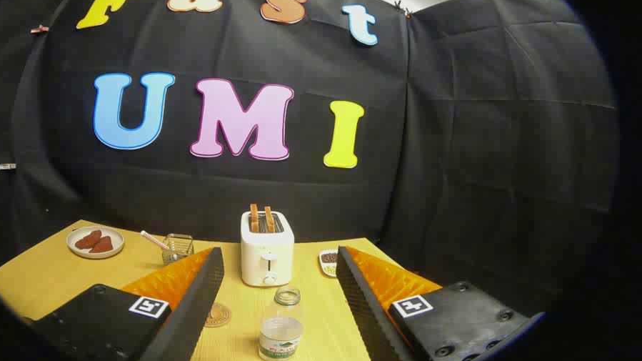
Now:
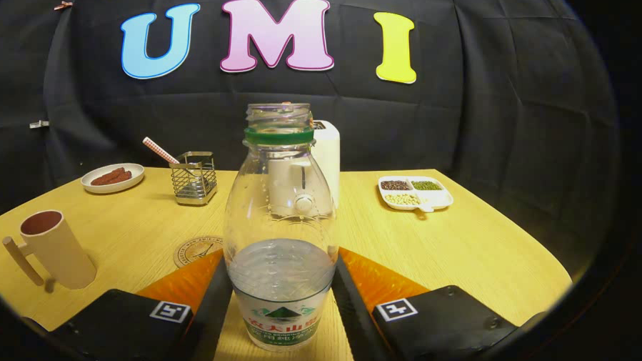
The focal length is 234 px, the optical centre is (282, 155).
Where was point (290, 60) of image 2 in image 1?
[252, 150]
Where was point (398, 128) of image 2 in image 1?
[337, 205]
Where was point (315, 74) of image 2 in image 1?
[272, 163]
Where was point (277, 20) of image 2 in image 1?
[245, 108]
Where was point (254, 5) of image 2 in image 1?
[226, 87]
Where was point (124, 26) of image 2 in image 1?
[98, 82]
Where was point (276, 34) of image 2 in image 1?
[242, 123]
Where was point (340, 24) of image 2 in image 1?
[299, 113]
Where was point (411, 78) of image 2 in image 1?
[352, 164]
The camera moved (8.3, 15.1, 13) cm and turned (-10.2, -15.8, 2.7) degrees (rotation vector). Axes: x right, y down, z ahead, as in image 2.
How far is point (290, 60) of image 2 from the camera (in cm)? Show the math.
Same point in image 1: (252, 150)
Lens distortion: too large to triangulate
Depth by eye ≈ 61.7 cm
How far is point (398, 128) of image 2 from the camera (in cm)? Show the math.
Same point in image 1: (337, 205)
Lens distortion: too large to triangulate
Depth by eye ≈ 66.2 cm
